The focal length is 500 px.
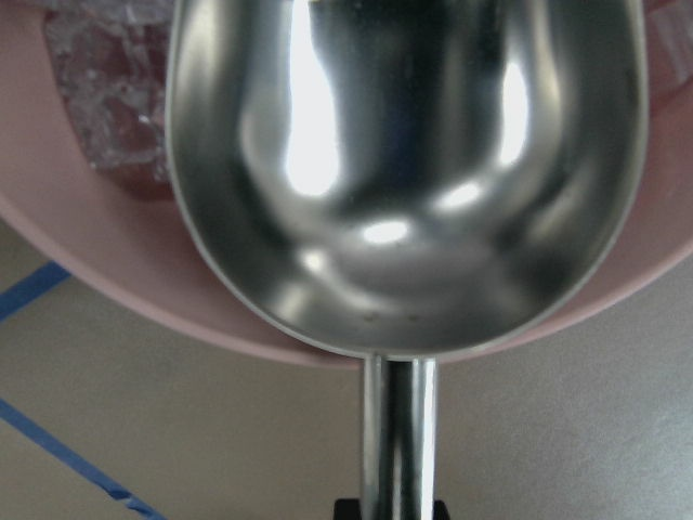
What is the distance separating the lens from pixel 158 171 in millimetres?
129

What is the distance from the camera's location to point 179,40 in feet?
0.35

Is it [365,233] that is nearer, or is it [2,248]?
[365,233]

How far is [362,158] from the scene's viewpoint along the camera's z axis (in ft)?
0.39

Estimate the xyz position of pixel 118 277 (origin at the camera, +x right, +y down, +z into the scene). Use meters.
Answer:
(-0.051, 0.004, 0.111)

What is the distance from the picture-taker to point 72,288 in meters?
0.22

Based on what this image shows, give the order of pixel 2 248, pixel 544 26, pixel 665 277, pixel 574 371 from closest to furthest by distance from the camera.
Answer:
pixel 544 26 < pixel 2 248 < pixel 665 277 < pixel 574 371

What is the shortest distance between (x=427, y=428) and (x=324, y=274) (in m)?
0.04

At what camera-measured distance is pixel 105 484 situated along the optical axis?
0.28 meters

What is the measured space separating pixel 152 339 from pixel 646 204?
0.678 feet

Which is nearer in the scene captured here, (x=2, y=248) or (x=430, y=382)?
(x=430, y=382)

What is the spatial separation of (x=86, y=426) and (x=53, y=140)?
0.19 m

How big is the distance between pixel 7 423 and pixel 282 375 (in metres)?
0.14

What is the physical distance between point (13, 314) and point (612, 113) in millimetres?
241

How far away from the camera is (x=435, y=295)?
0.12 meters

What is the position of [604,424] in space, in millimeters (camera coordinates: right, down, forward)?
(152, 98, 297)

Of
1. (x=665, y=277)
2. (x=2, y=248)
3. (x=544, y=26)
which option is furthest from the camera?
(x=665, y=277)

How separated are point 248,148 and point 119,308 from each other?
0.14m

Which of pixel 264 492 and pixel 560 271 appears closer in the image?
pixel 560 271

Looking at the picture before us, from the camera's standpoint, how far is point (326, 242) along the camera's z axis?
0.395ft

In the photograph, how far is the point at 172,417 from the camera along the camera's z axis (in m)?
0.26

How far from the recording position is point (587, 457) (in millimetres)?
309

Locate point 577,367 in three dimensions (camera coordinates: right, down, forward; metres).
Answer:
(0.125, 0.060, 0.273)
